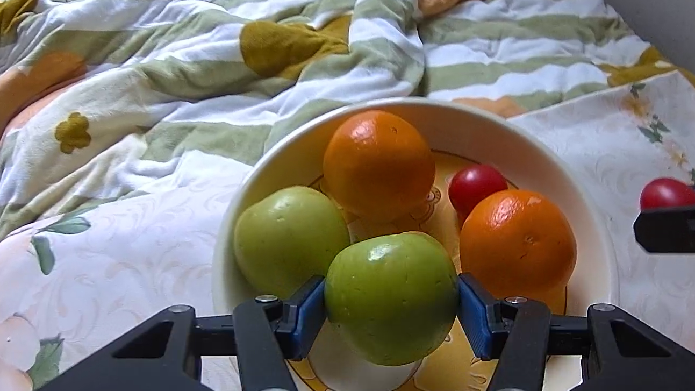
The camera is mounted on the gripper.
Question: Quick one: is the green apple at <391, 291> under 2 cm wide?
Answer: No

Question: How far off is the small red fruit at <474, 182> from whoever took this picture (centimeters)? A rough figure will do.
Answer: 21 cm

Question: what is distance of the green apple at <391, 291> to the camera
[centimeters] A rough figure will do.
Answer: 12 cm

